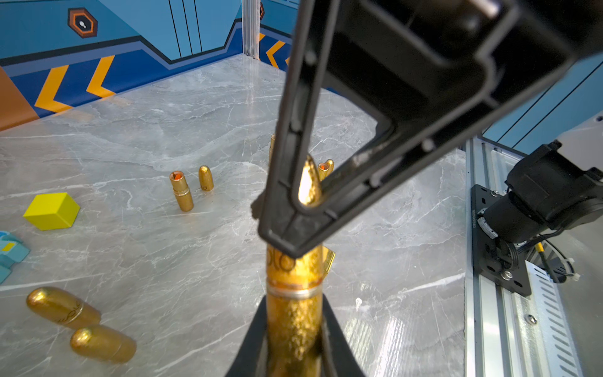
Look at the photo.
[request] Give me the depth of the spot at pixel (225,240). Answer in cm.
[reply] approximately 28.0 cm
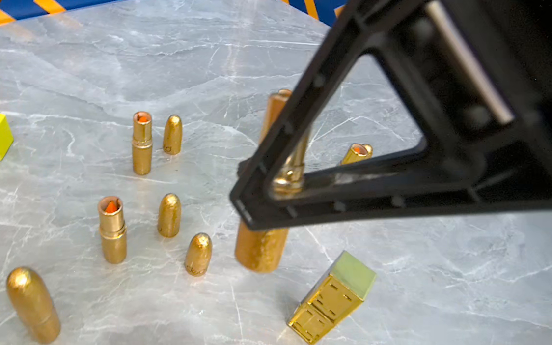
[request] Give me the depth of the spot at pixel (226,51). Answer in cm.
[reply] approximately 50.9 cm
